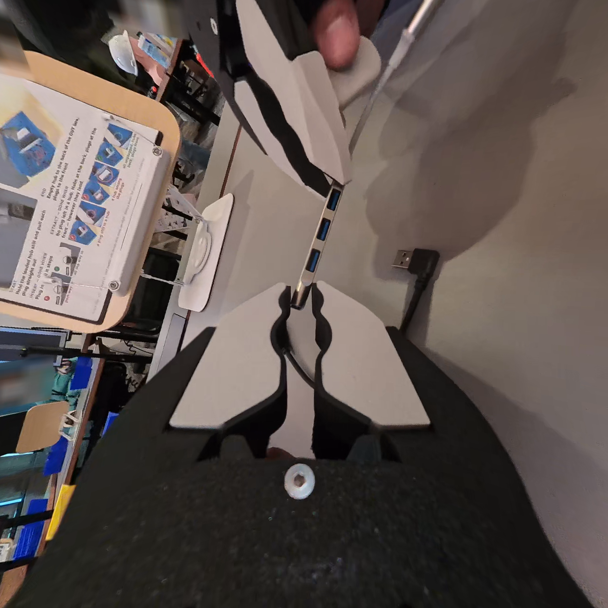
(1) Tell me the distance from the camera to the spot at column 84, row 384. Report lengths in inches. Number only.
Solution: 82.2
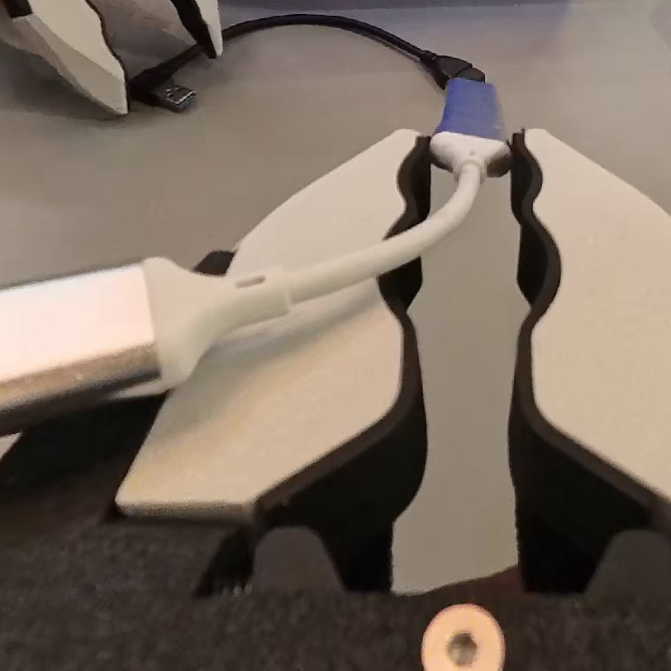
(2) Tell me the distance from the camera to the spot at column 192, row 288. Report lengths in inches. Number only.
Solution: 3.1
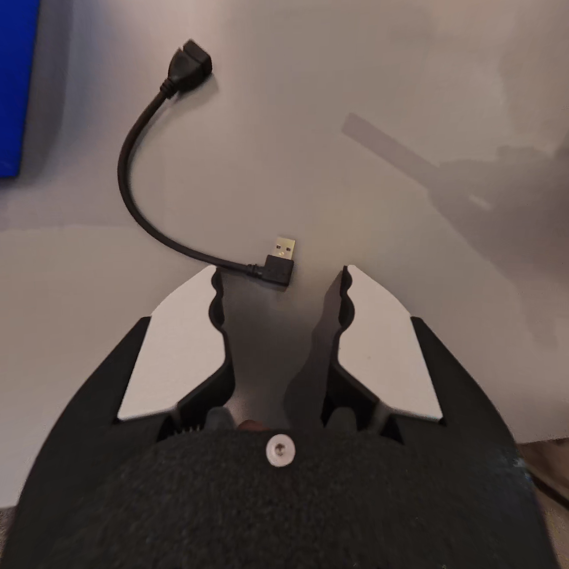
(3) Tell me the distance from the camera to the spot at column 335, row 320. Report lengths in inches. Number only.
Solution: 5.5
